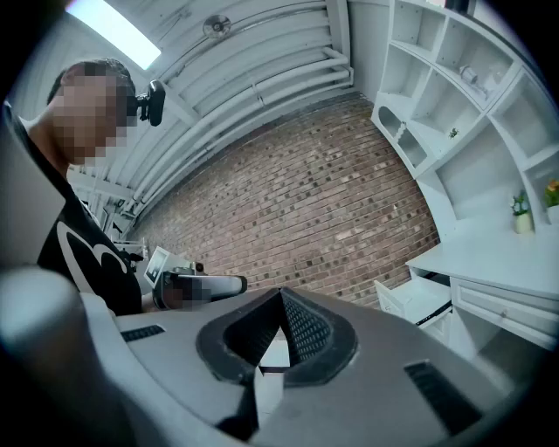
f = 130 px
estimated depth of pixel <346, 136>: 103.5 centimeters
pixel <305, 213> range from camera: 104.9 centimeters
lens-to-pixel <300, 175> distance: 110.7 centimeters
